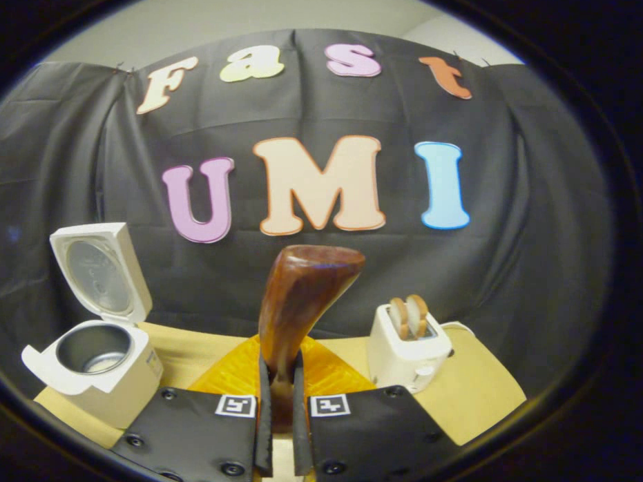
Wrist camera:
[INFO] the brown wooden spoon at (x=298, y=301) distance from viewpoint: 7.6cm
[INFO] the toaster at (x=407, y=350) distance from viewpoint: 33.4cm
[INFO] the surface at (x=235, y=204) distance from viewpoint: 62.4cm
